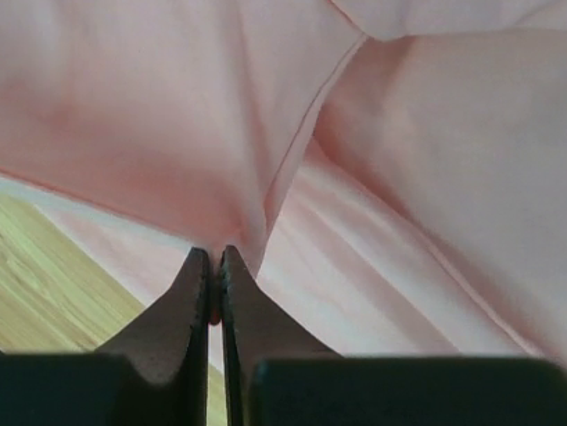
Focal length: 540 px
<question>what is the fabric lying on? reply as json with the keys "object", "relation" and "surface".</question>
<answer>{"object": "fabric", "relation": "on", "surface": "wooden surface"}</answer>
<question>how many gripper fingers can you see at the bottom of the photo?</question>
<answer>there are two gripper fingers.</answer>
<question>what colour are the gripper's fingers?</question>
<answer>they're black.</answer>
<question>Depth of the point at (72,267) minus depth of the point at (501,367), in cm? Round it. Write numbers in words.</question>
<answer>Twenty-three centimetres</answer>
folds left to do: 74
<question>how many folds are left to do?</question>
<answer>there are 74 folds left to do.</answer>
<question>From this vantage point, how far off is the point at (164,104), in cm? Round it. Write numbers in words.</question>
<answer>Nineteen centimetres</answer>
<question>Quick sanity check: the point at (539,71) more than 9 centimetres out from the camera?</question>
<answer>Yep</answer>
<question>What's the camera depth reading for the cloth near (131,67), in cm? Round it. Write numbers in words.</question>
<answer>Nineteen centimetres</answer>
